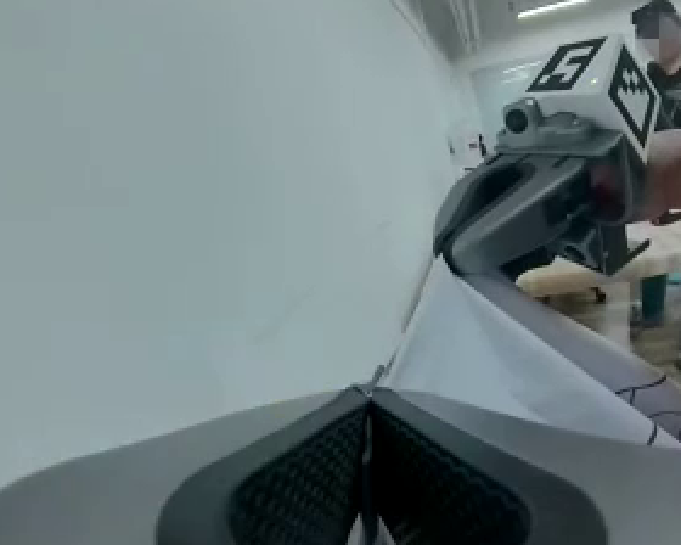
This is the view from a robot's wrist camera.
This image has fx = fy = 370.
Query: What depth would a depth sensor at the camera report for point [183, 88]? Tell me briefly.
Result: 19.7 inches from the camera.
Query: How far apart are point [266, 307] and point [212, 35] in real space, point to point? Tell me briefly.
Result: Best guess: 19.7 inches.
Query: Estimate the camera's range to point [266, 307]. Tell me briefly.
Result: 25.1 inches, roughly.
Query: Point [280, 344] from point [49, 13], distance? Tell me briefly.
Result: Around 23.6 inches.
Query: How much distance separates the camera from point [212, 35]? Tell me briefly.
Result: Roughly 22.1 inches from the viewpoint.
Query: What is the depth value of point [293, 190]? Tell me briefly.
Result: Looks like 29.7 inches.
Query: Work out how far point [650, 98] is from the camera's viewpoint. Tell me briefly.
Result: Somewhere near 7.0 inches.
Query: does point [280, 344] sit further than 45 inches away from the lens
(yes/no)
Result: No.
